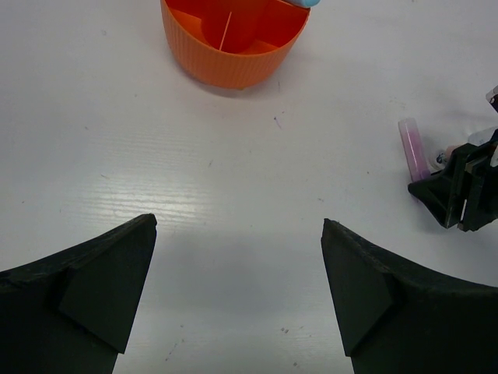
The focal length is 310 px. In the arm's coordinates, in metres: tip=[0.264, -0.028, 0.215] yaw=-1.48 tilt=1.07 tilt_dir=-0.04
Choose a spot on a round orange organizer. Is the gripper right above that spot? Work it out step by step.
Round orange organizer: at (230, 43)
Spot straight below the gripper: (203, 233)
Offset right in the picture ≈ 0.019 m
Offset up in the picture ≈ 0.204 m
Picture right, in the arm's axes = (cos(yaw), sin(yaw)) = (cos(-1.48), sin(-1.48)) = (0.091, -0.996)
Picture up, in the arm's axes = (-sin(yaw), cos(yaw)) = (0.996, 0.091)
Move = offset right × picture right + offset up × picture up = 0.019 × (0.091, -0.996) + 0.204 × (0.996, 0.091) = (0.205, 0.000) m
Target = tip + move = (0.264, -0.028) + (0.205, 0.000) = (0.469, -0.028) m
Distance to move = √(0.205² + 0.000²) = 0.205 m
Lined up (within 0.02 m)? 0.205 ≥ 0.02, so no
